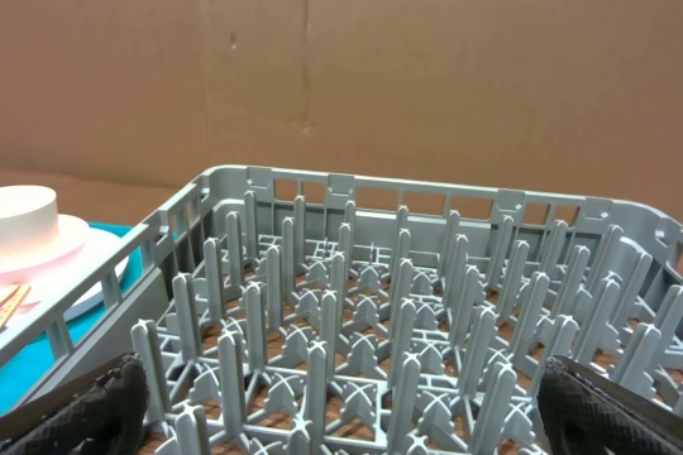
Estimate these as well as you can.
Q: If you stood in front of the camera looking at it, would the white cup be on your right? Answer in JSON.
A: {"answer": "yes"}
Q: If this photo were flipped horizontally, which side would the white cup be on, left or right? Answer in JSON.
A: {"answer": "right"}
